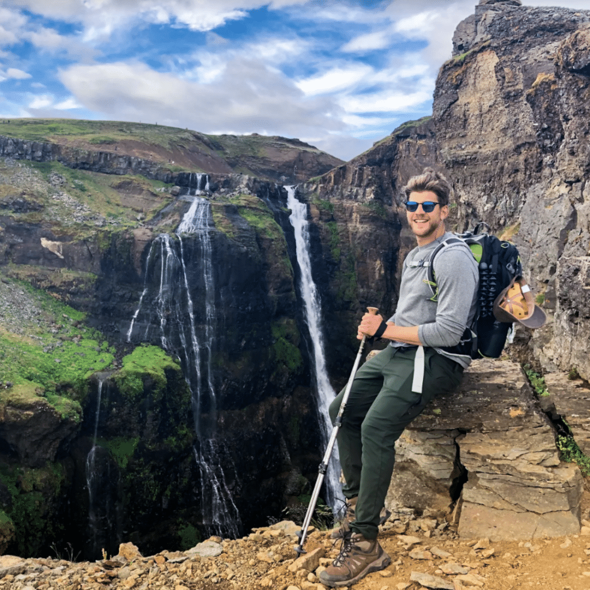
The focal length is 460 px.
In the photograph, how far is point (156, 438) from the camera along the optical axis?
819 inches

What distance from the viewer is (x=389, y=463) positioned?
11.6ft

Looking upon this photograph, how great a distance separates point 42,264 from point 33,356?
754cm

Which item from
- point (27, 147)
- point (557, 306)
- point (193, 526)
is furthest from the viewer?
point (27, 147)

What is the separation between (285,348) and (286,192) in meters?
14.9

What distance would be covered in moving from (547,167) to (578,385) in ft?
63.7

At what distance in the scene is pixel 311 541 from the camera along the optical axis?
4066 millimetres

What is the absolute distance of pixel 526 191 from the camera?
22.7 metres

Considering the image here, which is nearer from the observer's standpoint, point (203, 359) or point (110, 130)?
point (203, 359)

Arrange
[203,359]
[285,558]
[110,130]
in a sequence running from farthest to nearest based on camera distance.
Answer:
[110,130], [203,359], [285,558]

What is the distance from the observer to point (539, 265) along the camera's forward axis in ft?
51.5

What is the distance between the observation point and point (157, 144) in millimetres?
38844

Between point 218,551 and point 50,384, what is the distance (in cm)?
1687

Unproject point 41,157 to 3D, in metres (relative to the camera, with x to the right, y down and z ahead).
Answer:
(-17.47, -9.48, 31.86)

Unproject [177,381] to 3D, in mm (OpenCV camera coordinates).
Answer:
(-5742, 4197, 22500)

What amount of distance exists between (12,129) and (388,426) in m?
40.1

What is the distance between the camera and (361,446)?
13.1ft

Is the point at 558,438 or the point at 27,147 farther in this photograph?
the point at 27,147

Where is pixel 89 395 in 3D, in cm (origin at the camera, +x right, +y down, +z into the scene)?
(-873, 426, 1958)

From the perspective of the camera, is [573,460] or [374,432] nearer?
[374,432]

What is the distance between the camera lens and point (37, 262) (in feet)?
82.5

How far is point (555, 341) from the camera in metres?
5.83

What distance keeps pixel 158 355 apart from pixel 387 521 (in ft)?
65.3
